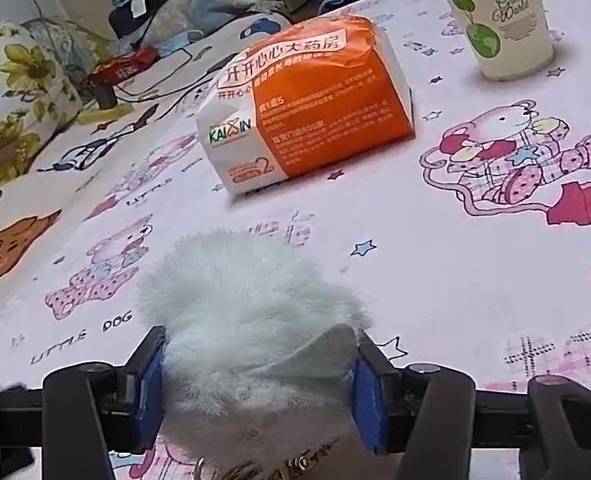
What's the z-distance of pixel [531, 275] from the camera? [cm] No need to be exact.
21 cm
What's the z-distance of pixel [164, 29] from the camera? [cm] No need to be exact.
165 cm
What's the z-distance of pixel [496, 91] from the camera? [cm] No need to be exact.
36 cm
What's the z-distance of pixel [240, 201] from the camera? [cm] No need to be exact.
39 cm
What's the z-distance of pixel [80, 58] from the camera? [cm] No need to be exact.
150 cm
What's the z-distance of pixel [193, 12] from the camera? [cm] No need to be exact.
161 cm
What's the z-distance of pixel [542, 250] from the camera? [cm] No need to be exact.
22 cm
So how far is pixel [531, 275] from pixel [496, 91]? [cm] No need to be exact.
19 cm
